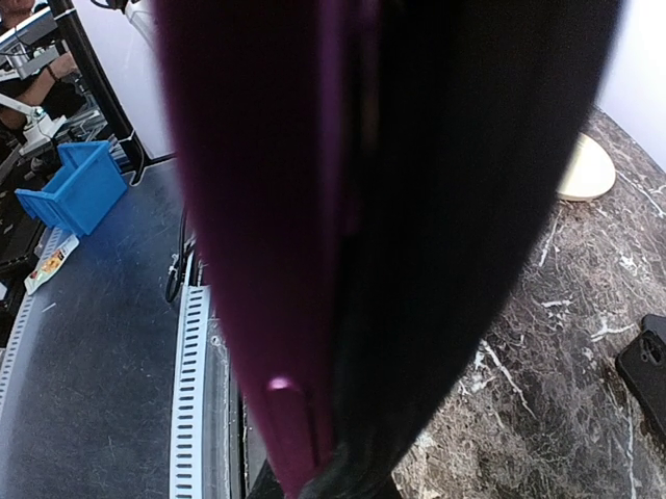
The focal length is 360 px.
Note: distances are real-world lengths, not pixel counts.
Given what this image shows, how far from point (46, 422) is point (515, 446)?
52.9cm

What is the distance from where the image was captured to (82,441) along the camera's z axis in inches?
12.66

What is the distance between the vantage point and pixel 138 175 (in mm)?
650

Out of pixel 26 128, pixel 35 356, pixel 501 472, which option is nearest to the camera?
pixel 501 472

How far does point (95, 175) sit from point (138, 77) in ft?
0.64

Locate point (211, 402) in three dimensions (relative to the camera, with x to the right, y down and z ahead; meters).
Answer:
(-0.119, 0.162, 0.343)

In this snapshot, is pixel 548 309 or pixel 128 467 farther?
pixel 548 309

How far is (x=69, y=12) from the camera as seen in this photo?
398 mm

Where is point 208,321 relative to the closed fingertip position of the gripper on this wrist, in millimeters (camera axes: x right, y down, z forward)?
(-138, 33, 314)

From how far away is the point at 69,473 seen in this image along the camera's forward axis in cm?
29.3

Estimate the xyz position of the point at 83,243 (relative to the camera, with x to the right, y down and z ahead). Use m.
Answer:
(-0.435, -0.012, 0.548)

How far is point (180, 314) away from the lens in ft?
1.38

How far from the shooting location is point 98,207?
565 mm

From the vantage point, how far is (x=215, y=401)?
343 millimetres

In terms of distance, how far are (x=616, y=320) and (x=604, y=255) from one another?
98mm

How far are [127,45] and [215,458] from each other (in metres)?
0.65

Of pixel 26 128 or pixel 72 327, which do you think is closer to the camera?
pixel 72 327

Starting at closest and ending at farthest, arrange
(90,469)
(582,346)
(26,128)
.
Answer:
(90,469)
(582,346)
(26,128)

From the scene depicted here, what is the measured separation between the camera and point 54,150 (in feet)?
2.98

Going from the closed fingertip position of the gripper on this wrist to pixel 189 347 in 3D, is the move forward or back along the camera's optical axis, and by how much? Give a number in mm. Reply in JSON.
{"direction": "forward", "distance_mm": 296}

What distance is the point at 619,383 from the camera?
271mm

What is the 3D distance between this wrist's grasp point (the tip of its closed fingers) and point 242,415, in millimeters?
283

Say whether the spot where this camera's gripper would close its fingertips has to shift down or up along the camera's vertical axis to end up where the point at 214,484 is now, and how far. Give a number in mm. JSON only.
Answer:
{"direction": "down", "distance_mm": 177}

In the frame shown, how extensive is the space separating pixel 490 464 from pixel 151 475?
0.10 m

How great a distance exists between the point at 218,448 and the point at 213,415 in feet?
0.12

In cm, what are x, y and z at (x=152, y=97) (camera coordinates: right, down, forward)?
(-32.3, -28.9, 57.9)

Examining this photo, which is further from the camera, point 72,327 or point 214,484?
point 72,327
